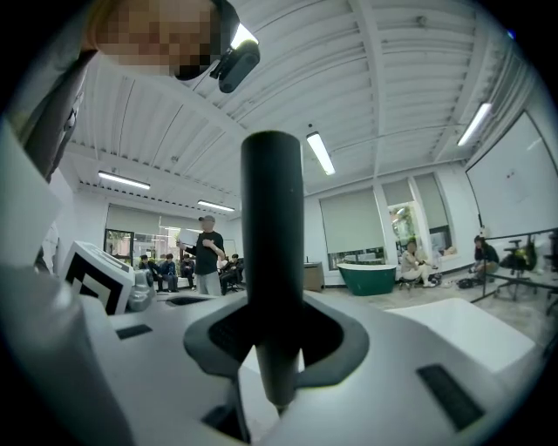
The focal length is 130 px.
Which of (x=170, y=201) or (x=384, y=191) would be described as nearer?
(x=384, y=191)

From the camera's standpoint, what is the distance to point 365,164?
2.558m

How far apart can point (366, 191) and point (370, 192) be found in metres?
0.101

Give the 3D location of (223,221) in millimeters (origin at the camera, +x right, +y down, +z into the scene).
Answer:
(-2254, -83, 5000)

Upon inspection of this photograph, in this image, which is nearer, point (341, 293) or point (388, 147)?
point (388, 147)

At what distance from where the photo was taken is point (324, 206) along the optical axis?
3.560 metres

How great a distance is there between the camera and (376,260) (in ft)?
9.149

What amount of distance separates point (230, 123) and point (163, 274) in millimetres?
4229

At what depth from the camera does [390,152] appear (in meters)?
2.095

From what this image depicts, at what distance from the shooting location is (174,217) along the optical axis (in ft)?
12.380

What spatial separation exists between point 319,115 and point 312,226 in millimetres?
2732

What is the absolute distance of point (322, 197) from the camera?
3.590 metres

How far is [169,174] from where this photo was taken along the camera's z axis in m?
2.163

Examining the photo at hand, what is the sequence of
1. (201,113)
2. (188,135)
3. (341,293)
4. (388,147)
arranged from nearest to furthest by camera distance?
(201,113) < (188,135) < (388,147) < (341,293)

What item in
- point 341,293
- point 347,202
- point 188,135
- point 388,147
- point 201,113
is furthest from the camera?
point 347,202

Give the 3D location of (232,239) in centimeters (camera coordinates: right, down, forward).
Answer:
(-189.7, 60.8, 502.0)

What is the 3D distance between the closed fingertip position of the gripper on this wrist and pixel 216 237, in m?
1.810

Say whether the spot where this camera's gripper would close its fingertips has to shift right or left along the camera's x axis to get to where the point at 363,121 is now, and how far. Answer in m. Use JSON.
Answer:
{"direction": "right", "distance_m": 1.258}

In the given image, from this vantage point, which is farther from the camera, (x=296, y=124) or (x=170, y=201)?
(x=170, y=201)

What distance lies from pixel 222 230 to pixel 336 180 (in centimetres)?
431.3

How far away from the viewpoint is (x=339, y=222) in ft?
10.848

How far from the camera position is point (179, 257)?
3768mm

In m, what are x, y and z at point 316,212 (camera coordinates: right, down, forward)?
(1.011, -0.306, 3.651)

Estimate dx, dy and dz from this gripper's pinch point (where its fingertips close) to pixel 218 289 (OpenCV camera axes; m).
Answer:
(-0.824, 0.833, 1.462)

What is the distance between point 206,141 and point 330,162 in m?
2.046

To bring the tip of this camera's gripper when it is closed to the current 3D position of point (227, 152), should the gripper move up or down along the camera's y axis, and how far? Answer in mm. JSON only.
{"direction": "up", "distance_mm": 1277}

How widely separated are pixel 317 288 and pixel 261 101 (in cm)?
348.8
